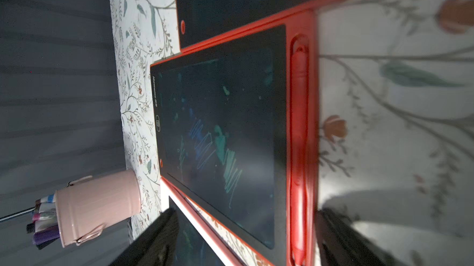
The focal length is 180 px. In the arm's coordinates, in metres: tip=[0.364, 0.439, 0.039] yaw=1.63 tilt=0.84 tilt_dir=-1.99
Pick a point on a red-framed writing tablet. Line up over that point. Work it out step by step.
Red-framed writing tablet: at (223, 125)
Where the gripper would land: (275, 202)
Error right in the image ≈ -0.050 m
Error up in the image ≈ 0.038 m
Image right, in the arm's axes = (cos(yaw), sin(yaw)) = (cos(1.63), sin(1.63)) = (-0.059, 0.998)
Image up, in the arm's axes = (-sin(yaw), cos(yaw)) = (-0.998, -0.059)
Move = error right · image right + error up · image up = -0.050 · (-0.059, 0.998) + 0.038 · (-0.998, -0.059) = (-0.035, -0.052) m
New position = tip + move = (0.364, 0.439) + (-0.035, -0.052) = (0.329, 0.387) m
Length of the move = √((-0.035)² + (-0.052)²) = 0.063 m
Lined up before the move (within 0.02 m)? 0.063 ≥ 0.02, so no
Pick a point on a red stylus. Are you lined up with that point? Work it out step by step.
Red stylus: at (299, 139)
Where the gripper would land: (275, 202)
Error right in the image ≈ 0.014 m
Error up in the image ≈ 0.039 m
Image right, in the arm's axes = (cos(yaw), sin(yaw)) = (cos(1.63), sin(1.63)) = (-0.059, 0.998)
Image up, in the arm's axes = (-sin(yaw), cos(yaw)) = (-0.998, -0.059)
Move = error right · image right + error up · image up = 0.014 · (-0.059, 0.998) + 0.039 · (-0.998, -0.059) = (-0.040, 0.012) m
New position = tip + move = (0.364, 0.439) + (-0.040, 0.012) = (0.324, 0.451) m
Length of the move = √((-0.040)² + 0.012²) = 0.042 m
Lined up (within 0.02 m)? 0.042 ≥ 0.02, so no
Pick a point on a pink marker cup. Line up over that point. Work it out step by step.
Pink marker cup: at (98, 206)
Where the gripper would land: (275, 202)
Error right in the image ≈ -0.336 m
Error up in the image ≈ -0.123 m
Image right, in the arm's axes = (cos(yaw), sin(yaw)) = (cos(1.63), sin(1.63)) = (-0.059, 0.998)
Image up, in the arm's axes = (-sin(yaw), cos(yaw)) = (-0.998, -0.059)
Move = error right · image right + error up · image up = -0.336 · (-0.059, 0.998) + (-0.123) · (-0.998, -0.059) = (0.143, -0.328) m
New position = tip + move = (0.364, 0.439) + (0.143, -0.328) = (0.507, 0.111) m
Length of the move = √(0.143² + (-0.328)²) = 0.358 m
Lined up before the move (within 0.02 m)? 0.358 ≥ 0.02, so no
